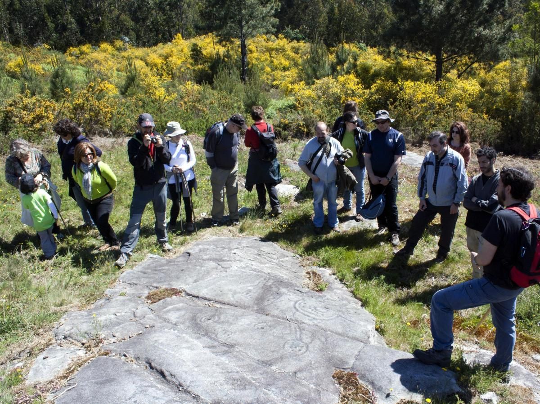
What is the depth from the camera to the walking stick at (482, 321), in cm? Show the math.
Edge pixels: (490, 308), (472, 332)
Actual span across the view: about 30.2 cm
Span in pixels = sqrt((490 - 472)^2 + (332 - 308)^2) = 30 px
Focal length: about 420 px
Depth = focal length * actual span / span in pixels = 420 * 30.2 / 30 = 422.8 cm
